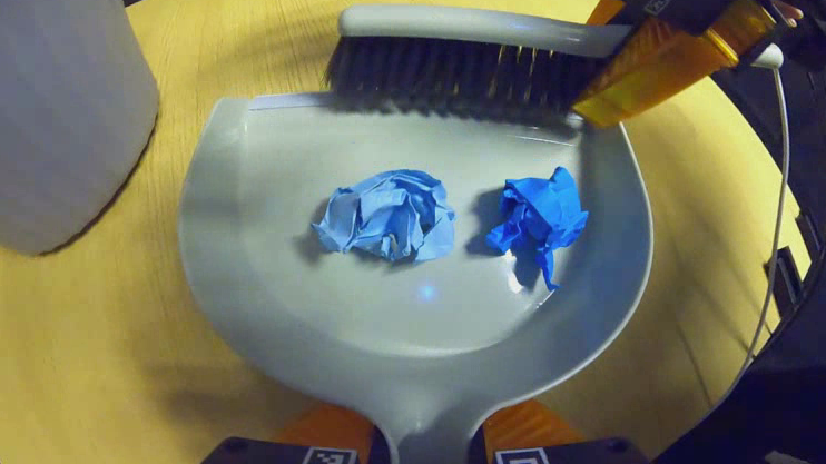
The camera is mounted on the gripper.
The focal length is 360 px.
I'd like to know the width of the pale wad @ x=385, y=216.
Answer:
60 millimetres
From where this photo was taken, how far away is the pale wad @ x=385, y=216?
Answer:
150 millimetres
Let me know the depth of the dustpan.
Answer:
150 millimetres
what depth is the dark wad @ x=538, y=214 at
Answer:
149 millimetres
